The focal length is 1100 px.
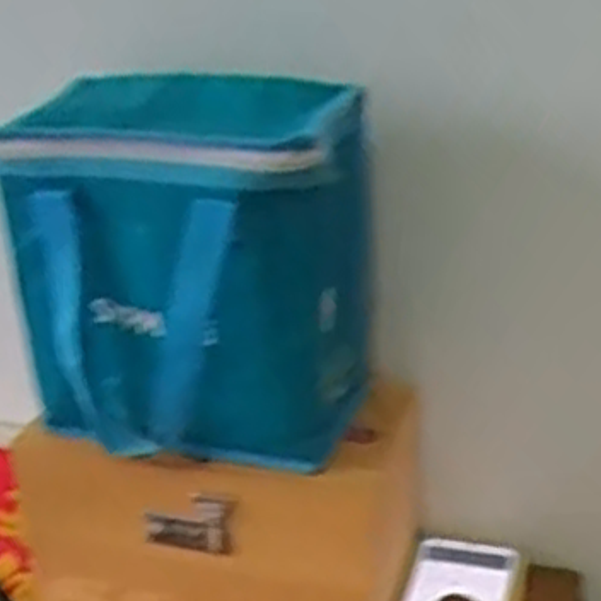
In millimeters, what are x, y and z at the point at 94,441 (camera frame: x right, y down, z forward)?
(-138, 94, 731)

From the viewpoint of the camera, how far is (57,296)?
2.288 feet

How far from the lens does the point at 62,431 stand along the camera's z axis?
29.57 inches

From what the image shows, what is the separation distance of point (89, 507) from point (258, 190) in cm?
27.6

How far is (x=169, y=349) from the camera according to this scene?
66.7 cm

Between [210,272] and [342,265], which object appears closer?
[210,272]

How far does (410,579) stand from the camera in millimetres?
821

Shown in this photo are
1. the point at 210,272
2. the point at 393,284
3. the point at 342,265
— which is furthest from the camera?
the point at 393,284

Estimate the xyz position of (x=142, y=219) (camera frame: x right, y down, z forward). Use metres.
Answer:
(-0.095, -0.048, 0.667)

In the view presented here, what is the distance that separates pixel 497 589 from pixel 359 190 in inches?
12.39

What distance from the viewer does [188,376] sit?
26.51 inches

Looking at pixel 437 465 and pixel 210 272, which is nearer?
pixel 210 272

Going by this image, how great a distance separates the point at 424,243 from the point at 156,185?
8.42 inches

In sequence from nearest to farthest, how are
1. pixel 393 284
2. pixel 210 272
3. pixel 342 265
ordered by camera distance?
pixel 210 272 < pixel 342 265 < pixel 393 284

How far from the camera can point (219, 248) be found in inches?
24.94

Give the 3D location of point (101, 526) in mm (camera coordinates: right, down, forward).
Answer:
(-141, 160, 766)

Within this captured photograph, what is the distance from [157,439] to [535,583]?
0.317m

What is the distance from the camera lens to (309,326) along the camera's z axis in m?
0.712

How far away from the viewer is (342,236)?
0.720 m

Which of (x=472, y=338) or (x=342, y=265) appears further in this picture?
(x=472, y=338)

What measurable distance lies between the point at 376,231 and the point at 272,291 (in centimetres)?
11.7

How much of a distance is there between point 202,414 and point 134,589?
171 mm

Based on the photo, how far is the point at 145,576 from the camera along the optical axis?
77.3 centimetres
